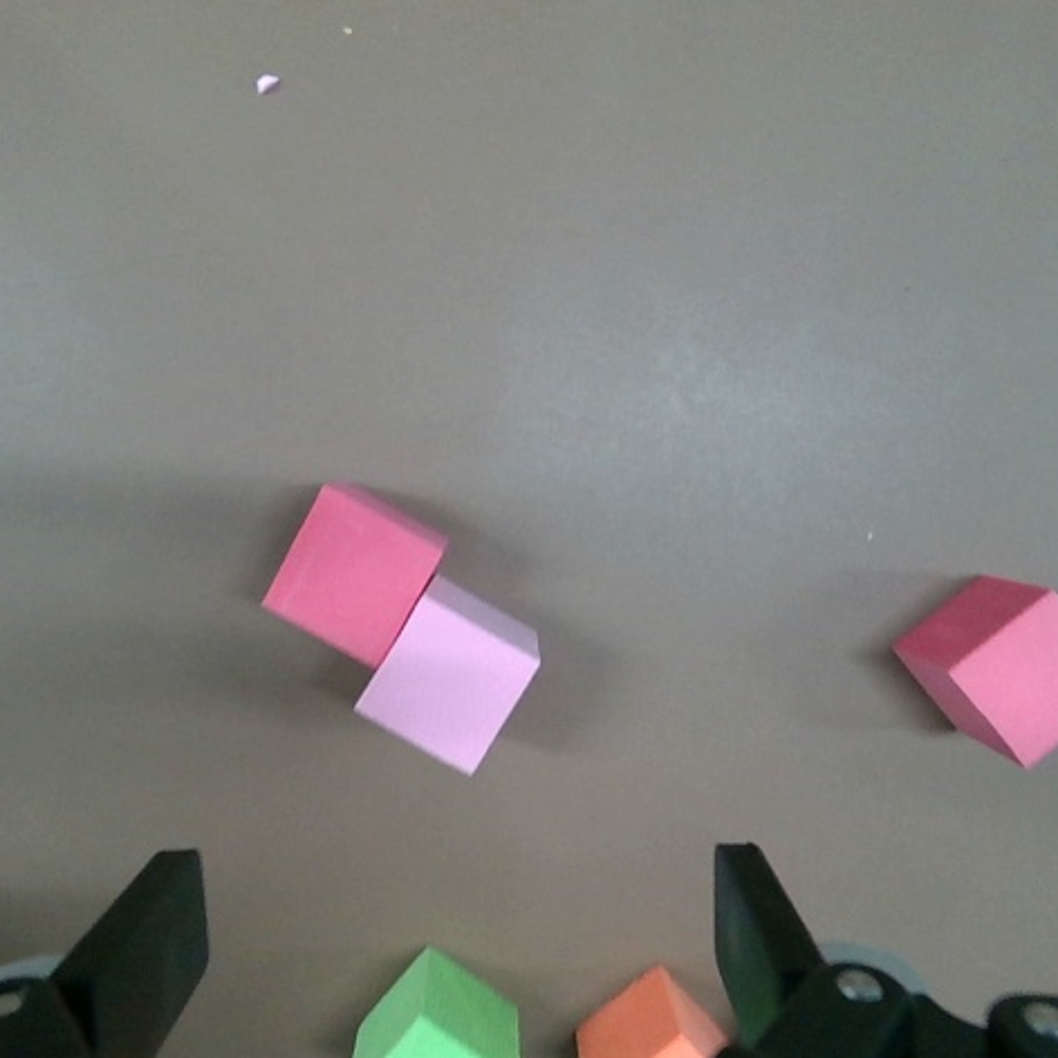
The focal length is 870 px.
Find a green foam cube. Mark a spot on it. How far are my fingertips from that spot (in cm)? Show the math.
Where the fingertips would meet: at (461, 857), depth ~ 16.4 cm
Green foam cube: at (435, 1021), depth ~ 40.1 cm
Forward = object depth - fingertip depth = 40.1 - 16.4 = 23.7 cm
Right of the fingertips ~ -2.8 cm
Down from the fingertips ~ 16.3 cm
Straight-line distance = sqrt(forward**2 + right**2 + down**2) = sqrt(23.7**2 + (-2.8)**2 + 16.3**2) = 28.9 cm
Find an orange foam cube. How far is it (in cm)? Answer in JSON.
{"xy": [653, 1025], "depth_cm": 41.7}
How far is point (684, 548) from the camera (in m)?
0.433
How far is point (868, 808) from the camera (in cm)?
44.8
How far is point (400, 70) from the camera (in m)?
0.408
